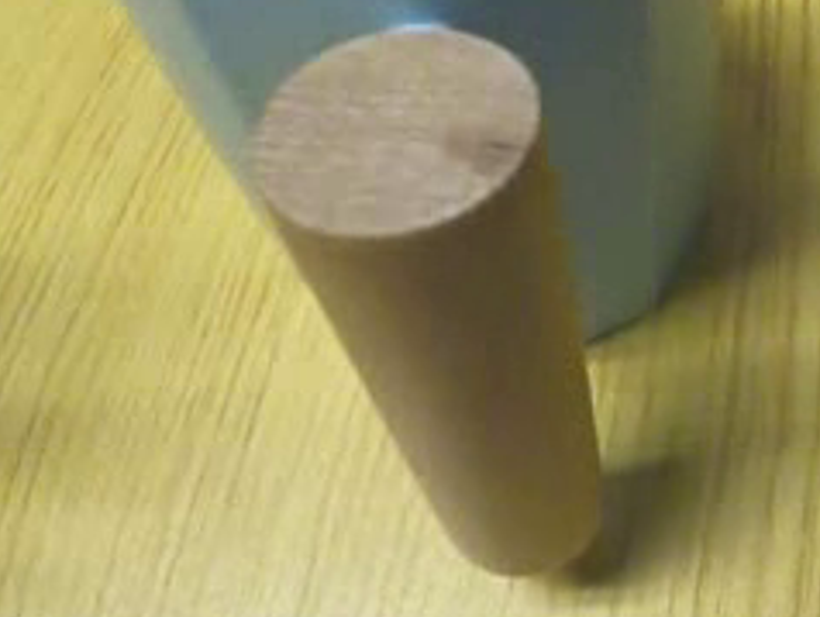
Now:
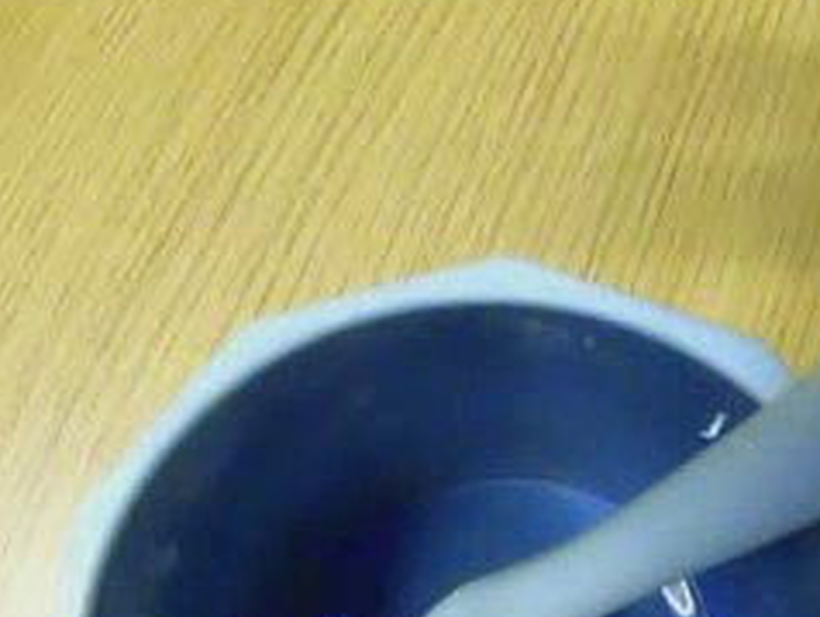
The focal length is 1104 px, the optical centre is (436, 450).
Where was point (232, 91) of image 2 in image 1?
out of view
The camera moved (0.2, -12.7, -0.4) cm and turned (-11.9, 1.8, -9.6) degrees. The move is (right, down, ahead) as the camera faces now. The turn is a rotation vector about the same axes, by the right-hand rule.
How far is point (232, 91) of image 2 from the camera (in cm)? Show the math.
In image 1: out of view, so can't triangulate
Depth ≈ 21.3 cm
